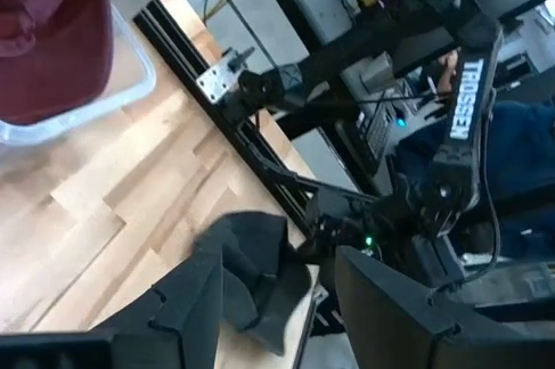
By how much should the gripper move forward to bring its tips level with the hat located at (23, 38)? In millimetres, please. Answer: around 274mm
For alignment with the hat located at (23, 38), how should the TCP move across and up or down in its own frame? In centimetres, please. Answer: left 22.3cm; up 7.8cm
